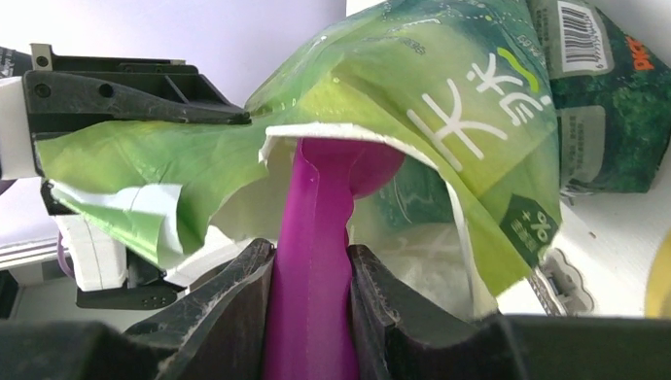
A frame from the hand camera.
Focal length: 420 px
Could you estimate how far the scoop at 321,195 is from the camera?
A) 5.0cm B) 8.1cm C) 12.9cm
C
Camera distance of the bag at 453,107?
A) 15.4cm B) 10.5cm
A
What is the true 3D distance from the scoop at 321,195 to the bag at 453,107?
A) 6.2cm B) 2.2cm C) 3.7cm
A
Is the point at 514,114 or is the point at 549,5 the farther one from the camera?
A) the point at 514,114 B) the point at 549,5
B
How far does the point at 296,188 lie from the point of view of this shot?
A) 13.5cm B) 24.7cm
A
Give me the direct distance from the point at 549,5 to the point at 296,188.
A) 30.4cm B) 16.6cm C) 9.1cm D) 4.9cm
B
